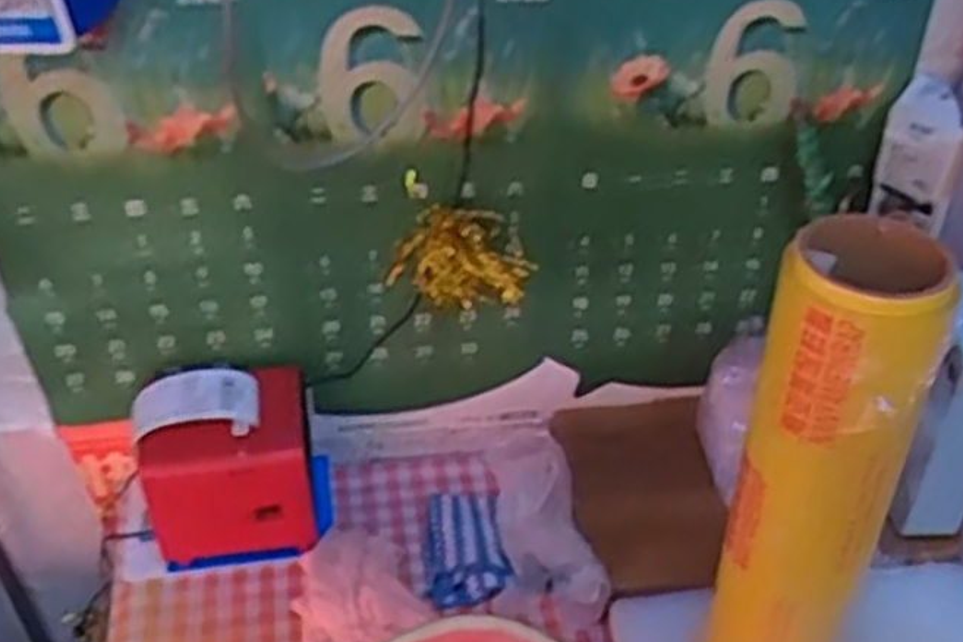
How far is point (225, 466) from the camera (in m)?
0.844
